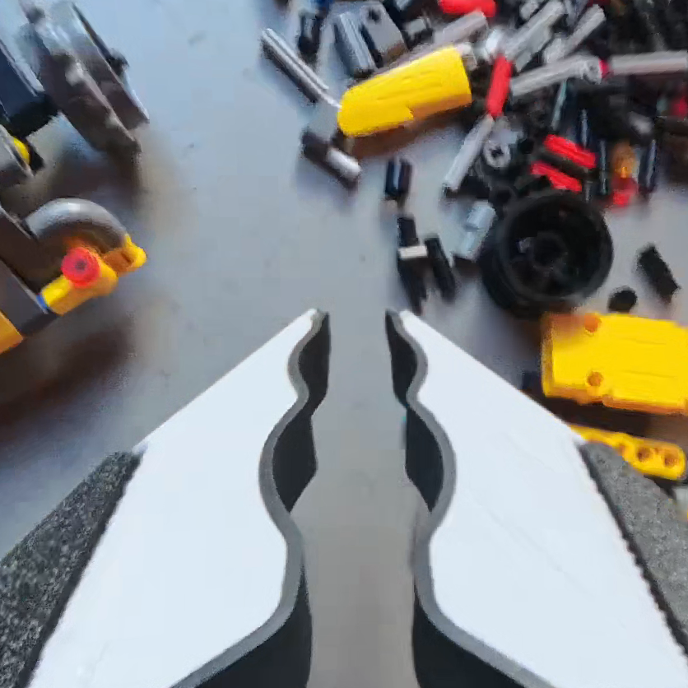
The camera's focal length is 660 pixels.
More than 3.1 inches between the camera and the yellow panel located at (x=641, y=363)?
Yes.
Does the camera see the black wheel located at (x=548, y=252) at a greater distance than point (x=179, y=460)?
Yes.
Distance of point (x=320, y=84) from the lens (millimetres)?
190
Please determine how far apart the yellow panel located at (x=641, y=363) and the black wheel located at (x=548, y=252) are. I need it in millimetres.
40
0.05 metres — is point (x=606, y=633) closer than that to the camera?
No.
